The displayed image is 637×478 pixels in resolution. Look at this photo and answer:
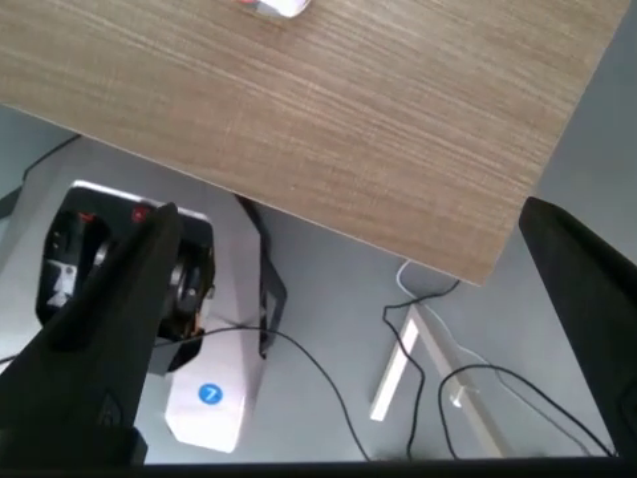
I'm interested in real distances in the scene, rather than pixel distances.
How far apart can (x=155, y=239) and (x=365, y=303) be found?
962 millimetres

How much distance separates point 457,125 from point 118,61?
0.195m

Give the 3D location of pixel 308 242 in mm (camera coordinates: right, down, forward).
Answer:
(-24, 7, 989)

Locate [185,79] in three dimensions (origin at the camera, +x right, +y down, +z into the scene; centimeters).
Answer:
(-7.5, -9.0, 23.8)

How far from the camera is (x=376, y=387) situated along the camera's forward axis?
1.107 metres

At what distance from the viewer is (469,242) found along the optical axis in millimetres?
271

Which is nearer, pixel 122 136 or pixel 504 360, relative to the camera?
pixel 122 136

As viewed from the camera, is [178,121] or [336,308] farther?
[336,308]

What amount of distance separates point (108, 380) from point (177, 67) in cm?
20.4

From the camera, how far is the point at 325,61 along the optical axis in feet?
0.780

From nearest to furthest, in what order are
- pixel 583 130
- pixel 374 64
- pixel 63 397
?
pixel 63 397 < pixel 374 64 < pixel 583 130

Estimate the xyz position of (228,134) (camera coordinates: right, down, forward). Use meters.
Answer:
(-0.052, -0.060, 0.247)

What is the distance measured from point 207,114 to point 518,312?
3.348ft

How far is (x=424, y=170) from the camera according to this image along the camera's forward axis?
257 millimetres

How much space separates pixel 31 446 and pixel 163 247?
0.055 meters

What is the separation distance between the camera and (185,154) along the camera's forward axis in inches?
9.80

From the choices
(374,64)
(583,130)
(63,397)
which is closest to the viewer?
(63,397)

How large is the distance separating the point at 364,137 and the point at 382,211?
1.81 inches

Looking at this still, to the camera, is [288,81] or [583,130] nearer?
[288,81]

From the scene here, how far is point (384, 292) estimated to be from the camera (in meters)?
1.033

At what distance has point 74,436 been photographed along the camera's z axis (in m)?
0.063

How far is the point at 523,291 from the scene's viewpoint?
41.33 inches

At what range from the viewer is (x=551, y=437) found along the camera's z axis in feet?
3.748
